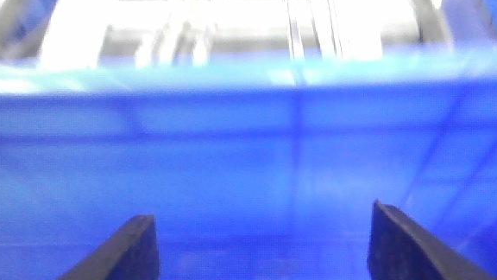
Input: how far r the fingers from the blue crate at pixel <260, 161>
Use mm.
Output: About 95 millimetres.
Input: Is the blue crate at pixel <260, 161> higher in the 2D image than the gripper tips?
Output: Yes.
